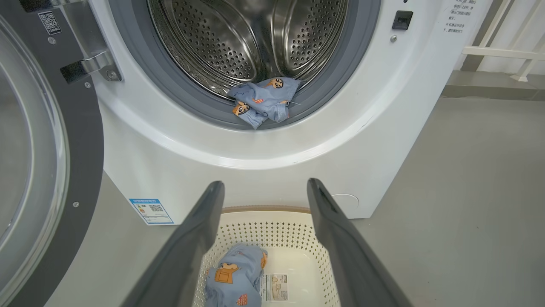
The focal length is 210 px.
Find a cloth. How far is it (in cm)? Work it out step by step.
Position in the image: (264, 98)
Endpoints: (232, 110), (294, 94)
Apparent size = √((294 − 232)² + (110 − 94)²) = 64 px
Actual size ≈ 10.1 cm
Depth = focal length × actual size / apparent size = 210 × 10.1 / 64 = 33.1 cm
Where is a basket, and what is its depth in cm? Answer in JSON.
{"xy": [279, 230], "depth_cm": 46.1}
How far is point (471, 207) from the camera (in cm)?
56.7
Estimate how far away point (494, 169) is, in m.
0.679
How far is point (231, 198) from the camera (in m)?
0.445
